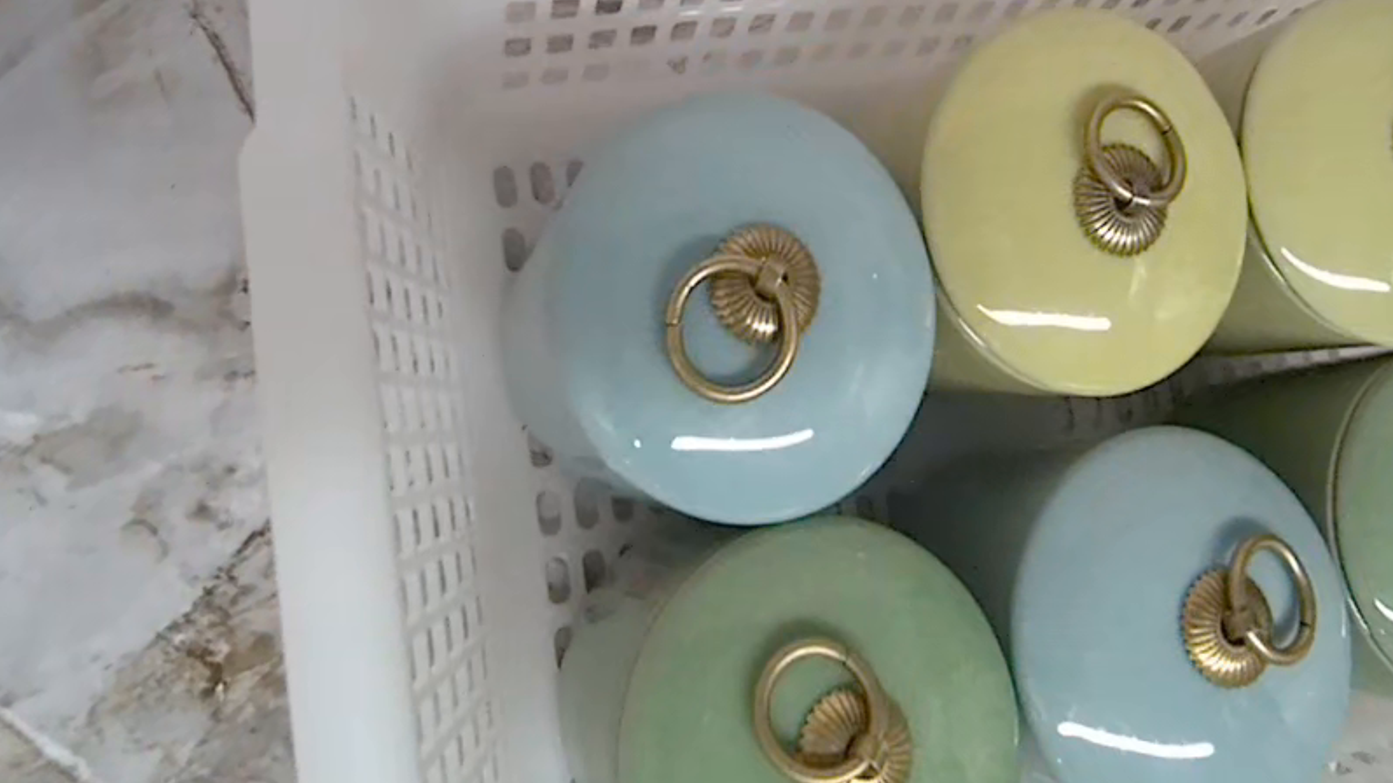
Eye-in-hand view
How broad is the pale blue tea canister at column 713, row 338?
Around 3.0 inches, I'd say.
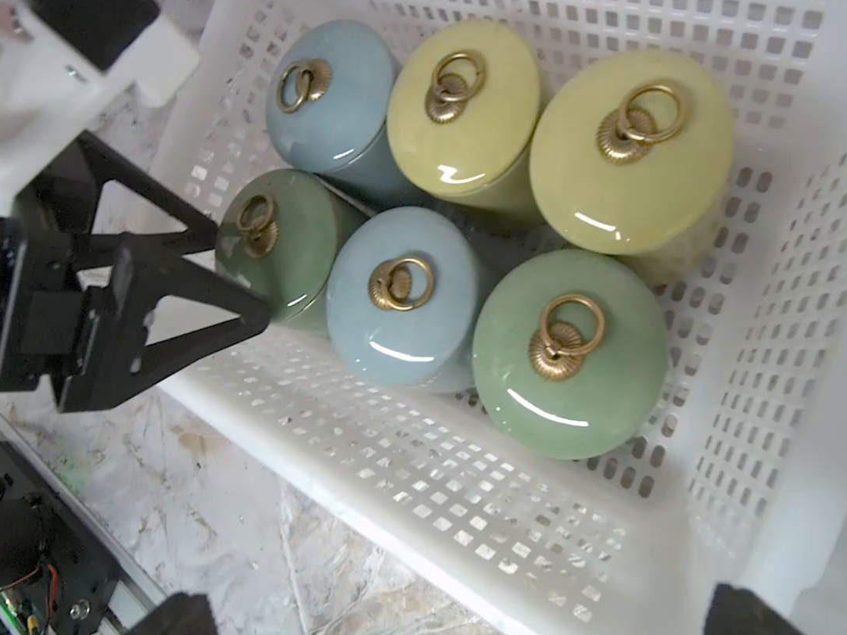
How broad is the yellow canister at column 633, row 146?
Around 3.1 inches, I'd say.
